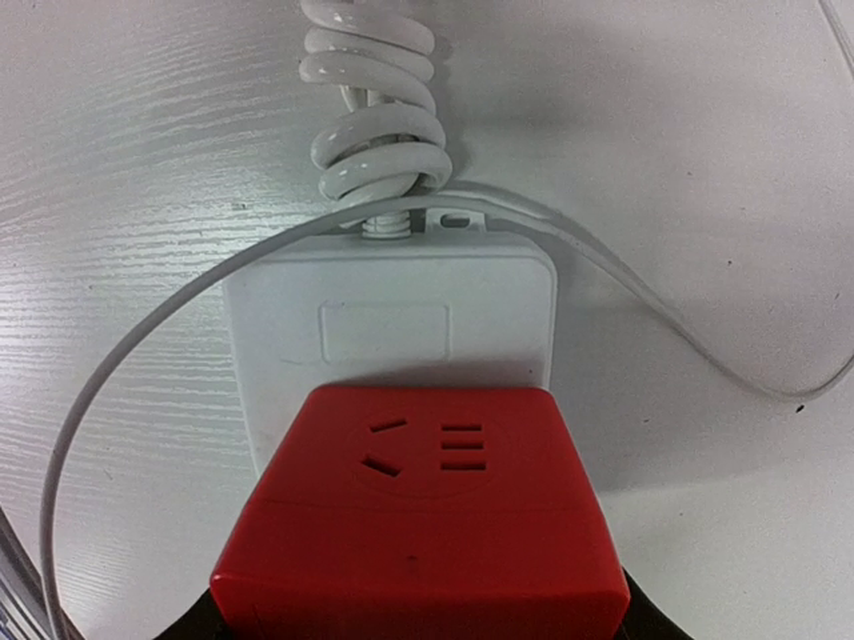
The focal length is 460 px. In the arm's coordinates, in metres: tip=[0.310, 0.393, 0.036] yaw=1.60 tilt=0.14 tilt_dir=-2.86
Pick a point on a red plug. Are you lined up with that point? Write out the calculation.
Red plug: at (410, 512)
Where the gripper would land: (419, 437)
Offset right in the image ≈ 0.001 m
Offset up in the image ≈ 0.032 m, ignoring height (the point only appears below the landing spot because of the viewpoint)
Image right, in the arm's axes = (cos(yaw), sin(yaw)) = (cos(1.60), sin(1.60)) = (-0.029, 1.000)
Image up, in the arm's axes = (-sin(yaw), cos(yaw)) = (-1.000, -0.029)
Move = offset right * image right + offset up * image up = 0.001 * (-0.029, 1.000) + 0.032 * (-1.000, -0.029) = (-0.032, 0.000) m
Target = tip + move = (0.310, 0.393) + (-0.032, 0.000) = (0.278, 0.393) m
Length of the move = sqrt((-0.032)^2 + 0.000^2) = 0.032 m
Lined up (within 0.02 m)? 0.032 >= 0.02, so no
